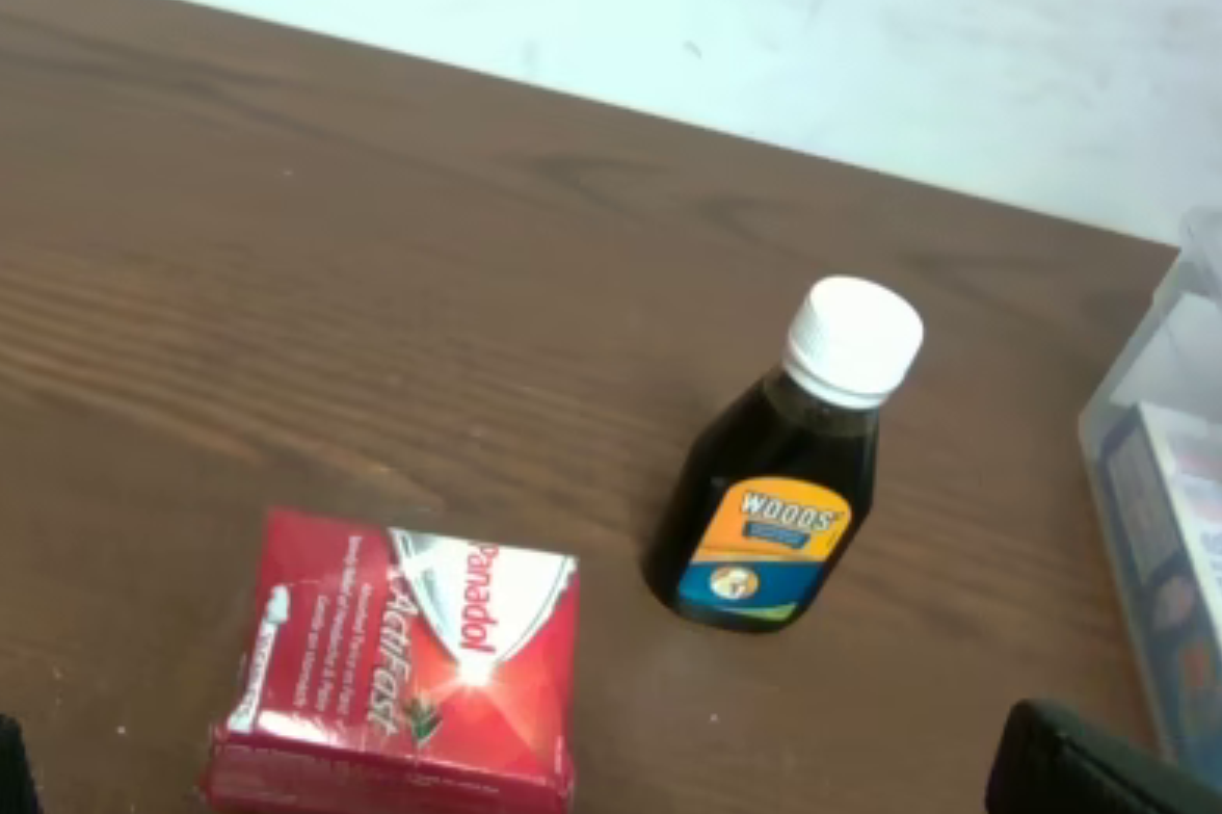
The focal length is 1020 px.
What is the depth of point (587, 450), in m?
0.363
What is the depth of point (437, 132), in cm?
53.1
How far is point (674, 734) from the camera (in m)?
0.280
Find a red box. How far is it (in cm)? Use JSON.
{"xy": [394, 728], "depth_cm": 23.1}
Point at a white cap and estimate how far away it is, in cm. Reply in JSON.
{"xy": [858, 325], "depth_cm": 25.1}
